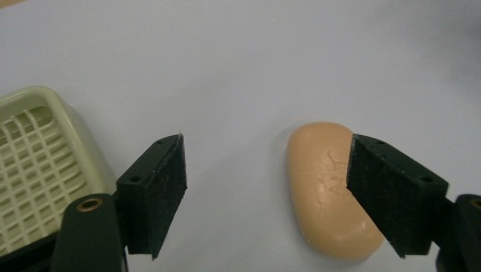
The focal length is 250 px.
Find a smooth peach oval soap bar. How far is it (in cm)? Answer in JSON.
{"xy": [339, 230], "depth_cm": 13.8}
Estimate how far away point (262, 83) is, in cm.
22.2
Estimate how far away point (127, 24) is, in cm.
26.0
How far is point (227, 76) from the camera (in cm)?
22.5
